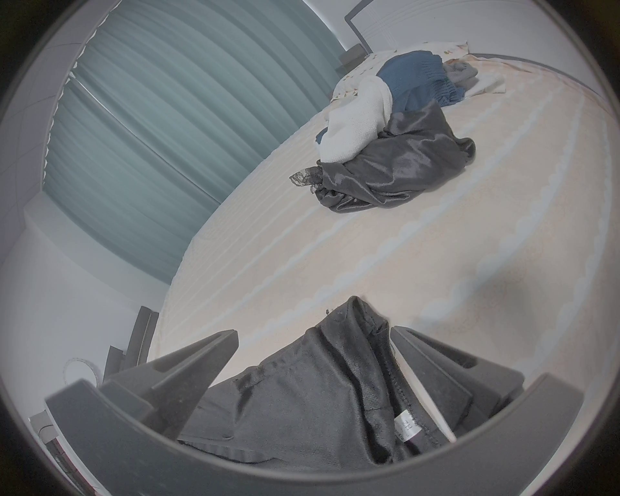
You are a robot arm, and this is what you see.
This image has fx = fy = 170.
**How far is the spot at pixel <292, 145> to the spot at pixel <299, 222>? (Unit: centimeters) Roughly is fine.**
About 61 cm.

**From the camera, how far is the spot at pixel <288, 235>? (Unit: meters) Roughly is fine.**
0.29 m from the camera.

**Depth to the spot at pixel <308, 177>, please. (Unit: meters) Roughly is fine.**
Roughly 0.25 m.

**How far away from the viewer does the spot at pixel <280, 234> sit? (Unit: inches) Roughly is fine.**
It's roughly 12 in from the lens.

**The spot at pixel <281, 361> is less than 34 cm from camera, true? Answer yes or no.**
Yes.

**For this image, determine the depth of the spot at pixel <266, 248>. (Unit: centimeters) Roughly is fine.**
Around 32 cm.

